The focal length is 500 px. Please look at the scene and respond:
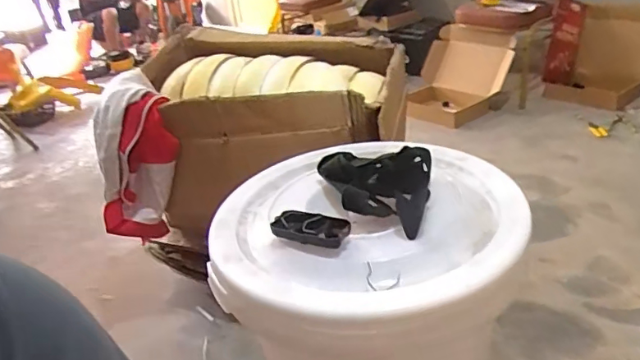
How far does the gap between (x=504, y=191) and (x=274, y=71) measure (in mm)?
694

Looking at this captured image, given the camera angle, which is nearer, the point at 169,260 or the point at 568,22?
the point at 169,260

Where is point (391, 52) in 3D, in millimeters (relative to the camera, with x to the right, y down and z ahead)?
(175, -312, 1222)

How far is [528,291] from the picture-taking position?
4.186ft

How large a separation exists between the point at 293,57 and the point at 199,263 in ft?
2.017

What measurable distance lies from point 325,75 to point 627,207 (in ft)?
3.536

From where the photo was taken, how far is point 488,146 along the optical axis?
1.964 m

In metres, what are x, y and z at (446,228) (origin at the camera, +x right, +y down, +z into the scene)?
(0.180, 0.069, 0.709)

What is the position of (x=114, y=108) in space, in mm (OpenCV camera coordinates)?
(-467, -161, 1135)

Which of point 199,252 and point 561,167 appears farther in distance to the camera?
point 561,167

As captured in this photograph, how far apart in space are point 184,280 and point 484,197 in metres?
0.955

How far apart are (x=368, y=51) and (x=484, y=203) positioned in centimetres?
59.5

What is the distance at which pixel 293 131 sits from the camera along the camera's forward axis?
41.64 inches

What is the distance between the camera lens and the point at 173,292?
1.438 metres

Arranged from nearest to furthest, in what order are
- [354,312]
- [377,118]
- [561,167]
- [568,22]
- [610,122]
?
1. [354,312]
2. [377,118]
3. [561,167]
4. [610,122]
5. [568,22]

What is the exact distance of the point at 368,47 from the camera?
47.19 inches

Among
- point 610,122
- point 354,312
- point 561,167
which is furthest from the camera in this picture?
point 610,122

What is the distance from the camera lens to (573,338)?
1.163 m

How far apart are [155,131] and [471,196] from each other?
720mm

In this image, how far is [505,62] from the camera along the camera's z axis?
2.336 meters

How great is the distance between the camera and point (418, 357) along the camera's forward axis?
63.1 cm

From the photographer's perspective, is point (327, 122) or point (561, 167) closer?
point (327, 122)

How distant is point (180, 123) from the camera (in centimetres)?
111.4
